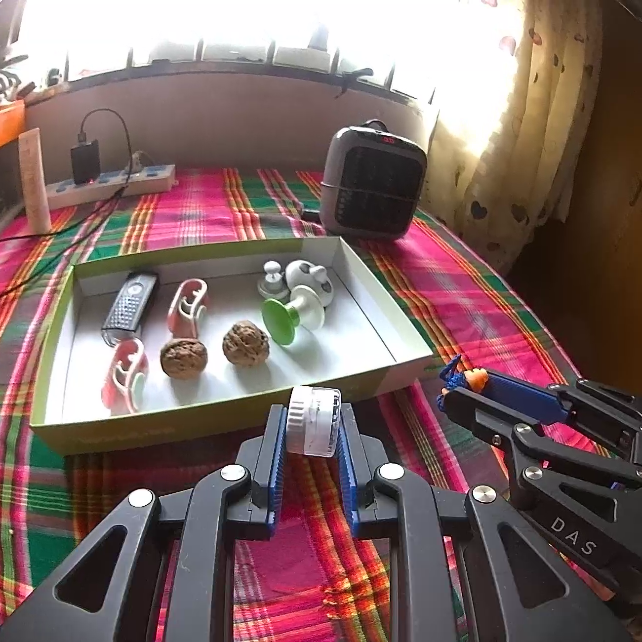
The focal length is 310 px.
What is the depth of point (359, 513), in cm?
6.7
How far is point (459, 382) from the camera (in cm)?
14.2
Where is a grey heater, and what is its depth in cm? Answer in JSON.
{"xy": [372, 190], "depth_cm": 30.7}
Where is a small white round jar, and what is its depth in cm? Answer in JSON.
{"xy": [314, 420], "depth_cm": 10.3}
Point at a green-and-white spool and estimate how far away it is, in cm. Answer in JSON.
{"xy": [291, 316], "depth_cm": 19.3}
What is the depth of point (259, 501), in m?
0.071
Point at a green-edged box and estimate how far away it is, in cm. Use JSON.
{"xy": [221, 420], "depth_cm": 14.6}
